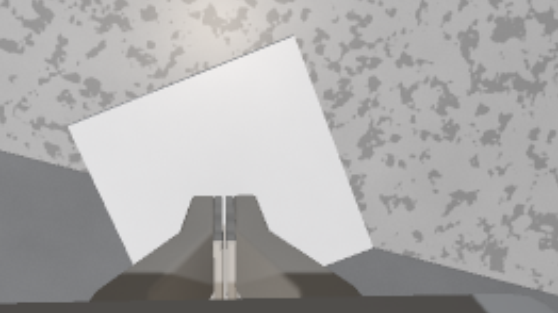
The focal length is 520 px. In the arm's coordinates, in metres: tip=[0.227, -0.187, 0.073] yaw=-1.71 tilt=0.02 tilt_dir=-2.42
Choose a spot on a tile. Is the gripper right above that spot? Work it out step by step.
Tile: pixel (226, 150)
Going straight down, the gripper lands at: (222, 180)
Error right in the picture ≈ 0.002 m
Error up in the picture ≈ 0.010 m
Picture right, in the arm's axes = (cos(yaw), sin(yaw)) = (cos(-1.71), sin(-1.71)) = (-0.139, -0.990)
Picture up, in the arm's axes = (-sin(yaw), cos(yaw)) = (0.990, -0.139)
Move = error right * picture right + error up * picture up = 0.002 * (-0.139, -0.990) + 0.010 * (0.990, -0.139) = (0.010, -0.003) m
New position = tip + move = (0.227, -0.187) + (0.010, -0.003) = (0.237, -0.190) m
Distance to move = sqrt(0.010^2 + (-0.003)^2) = 0.010 m
Lined up (within 0.02 m)? 0.010 < 0.02, so yes
